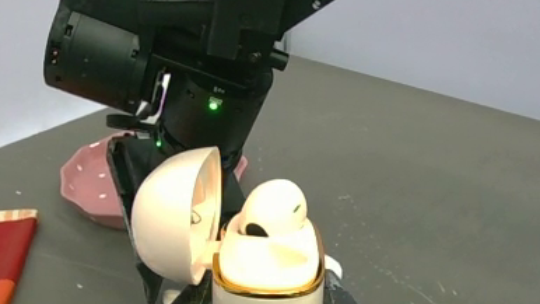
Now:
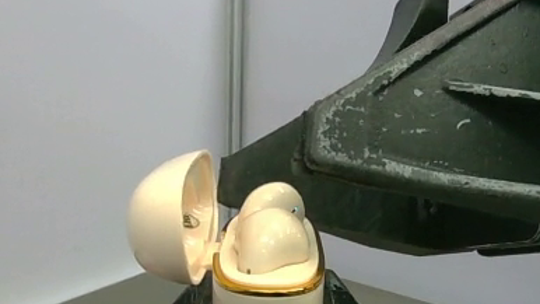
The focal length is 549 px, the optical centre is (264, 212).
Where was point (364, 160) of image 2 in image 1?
moved
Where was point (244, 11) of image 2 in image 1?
out of view
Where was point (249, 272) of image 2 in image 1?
moved
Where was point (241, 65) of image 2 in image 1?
out of view
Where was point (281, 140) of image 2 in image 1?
moved
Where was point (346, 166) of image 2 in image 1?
moved
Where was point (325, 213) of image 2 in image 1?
moved
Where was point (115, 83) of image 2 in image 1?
out of view
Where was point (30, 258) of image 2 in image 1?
hidden
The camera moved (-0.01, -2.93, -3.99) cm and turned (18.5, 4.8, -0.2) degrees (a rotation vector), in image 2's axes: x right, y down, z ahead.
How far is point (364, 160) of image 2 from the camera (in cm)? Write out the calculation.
In image 1: it moved, so can't triangulate
Estimated depth ≈ 10.4 cm
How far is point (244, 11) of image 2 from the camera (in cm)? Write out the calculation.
In image 1: out of view, so can't triangulate
Estimated depth ≈ 99.9 cm
